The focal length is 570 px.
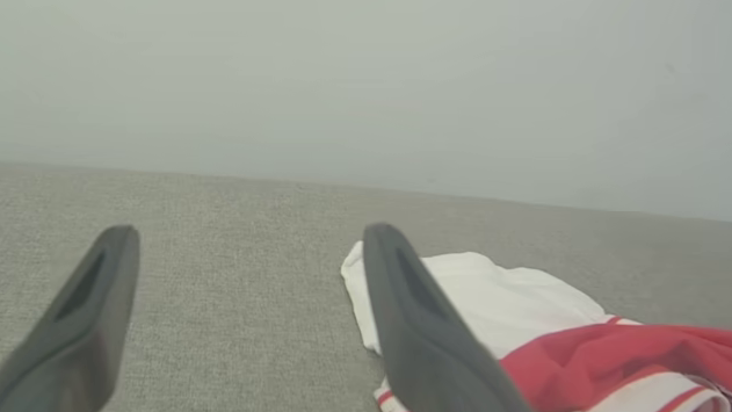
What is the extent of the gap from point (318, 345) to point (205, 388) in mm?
62

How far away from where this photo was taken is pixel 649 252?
0.46m

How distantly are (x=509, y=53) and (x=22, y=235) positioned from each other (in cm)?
49.2

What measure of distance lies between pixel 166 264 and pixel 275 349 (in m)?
0.09

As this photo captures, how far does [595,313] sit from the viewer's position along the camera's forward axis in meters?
0.34

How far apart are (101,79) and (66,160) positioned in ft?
0.32

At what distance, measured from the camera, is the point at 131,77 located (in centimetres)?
53.0

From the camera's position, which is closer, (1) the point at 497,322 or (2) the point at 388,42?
(1) the point at 497,322

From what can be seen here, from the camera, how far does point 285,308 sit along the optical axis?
300mm

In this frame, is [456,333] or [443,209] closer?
[456,333]

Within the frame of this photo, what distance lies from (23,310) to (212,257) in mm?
108

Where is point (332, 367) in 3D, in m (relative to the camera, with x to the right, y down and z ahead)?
(-0.017, 0.076, 0.269)

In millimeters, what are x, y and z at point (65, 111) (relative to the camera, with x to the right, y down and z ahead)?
(-303, -96, 531)

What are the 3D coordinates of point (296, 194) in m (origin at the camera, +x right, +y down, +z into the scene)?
(-0.054, -0.009, 0.430)

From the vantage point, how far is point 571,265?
410 mm

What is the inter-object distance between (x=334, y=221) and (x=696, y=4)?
1.569ft

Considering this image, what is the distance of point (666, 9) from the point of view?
625 millimetres

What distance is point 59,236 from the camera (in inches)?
12.36

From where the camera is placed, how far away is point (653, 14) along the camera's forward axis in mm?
625

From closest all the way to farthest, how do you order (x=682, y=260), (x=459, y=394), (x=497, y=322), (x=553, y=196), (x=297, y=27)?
(x=459, y=394) → (x=497, y=322) → (x=682, y=260) → (x=297, y=27) → (x=553, y=196)

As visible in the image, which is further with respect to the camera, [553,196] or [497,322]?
[553,196]

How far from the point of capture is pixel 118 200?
36.9 centimetres

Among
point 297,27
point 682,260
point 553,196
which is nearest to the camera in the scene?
point 682,260
